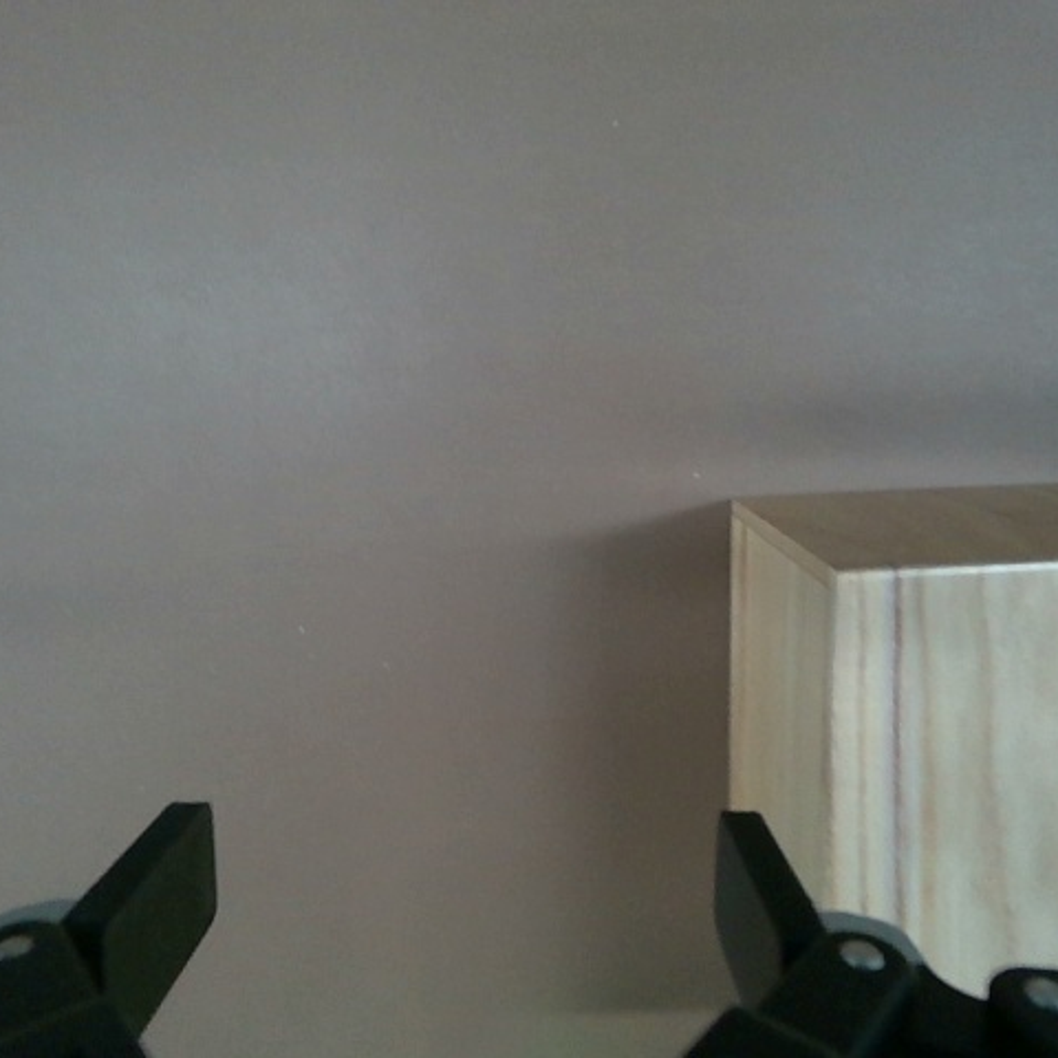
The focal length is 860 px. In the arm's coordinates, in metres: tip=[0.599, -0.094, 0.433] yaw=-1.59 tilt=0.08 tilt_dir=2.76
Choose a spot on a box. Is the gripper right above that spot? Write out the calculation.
Box: at (975, 728)
Going straight down, the gripper lands at: (523, 527)
Gap right in the image ≈ 0.217 m
Gap up in the image ≈ -0.069 m
Image right, in the arm's axes = (cos(yaw), sin(yaw)) = (cos(-1.59), sin(-1.59)) = (-0.019, -1.000)
Image up, in the arm's axes = (-sin(yaw), cos(yaw)) = (1.000, -0.019)
Move = gap right * image right + gap up * image up = 0.217 * (-0.019, -1.000) + (-0.069) * (1.000, -0.019) = (-0.073, -0.216) m
Target = tip + move = (0.599, -0.094) + (-0.073, -0.216) = (0.526, -0.310) m
Distance to move = sqrt((-0.073)^2 + (-0.216)^2) = 0.228 m
Lined up (within 0.02 m)? 0.228 >= 0.02, so no
